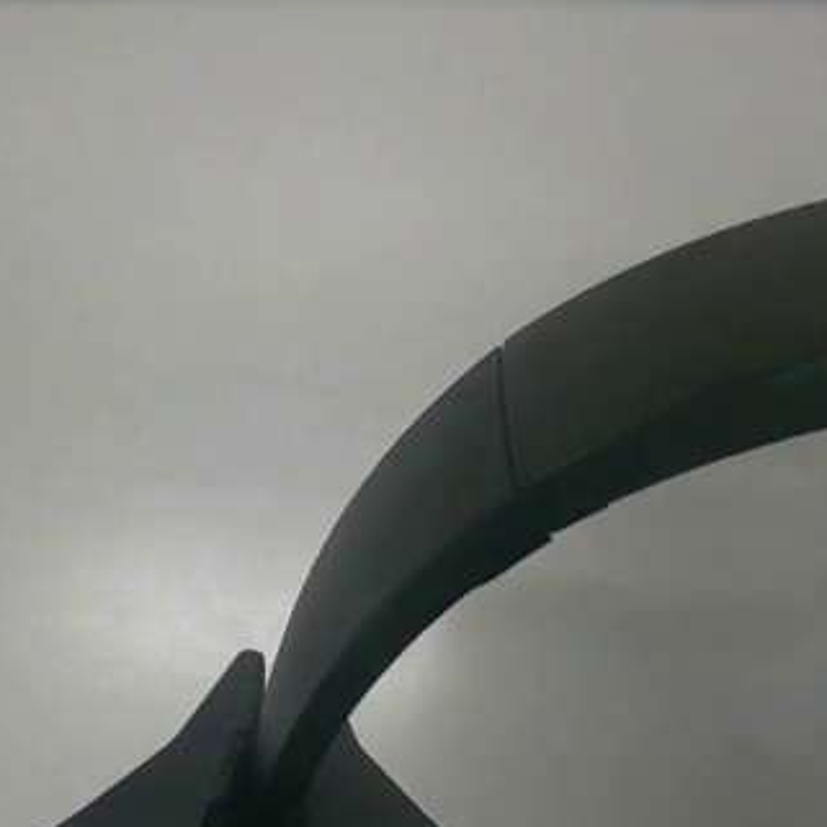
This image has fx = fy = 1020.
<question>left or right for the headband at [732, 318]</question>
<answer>right</answer>
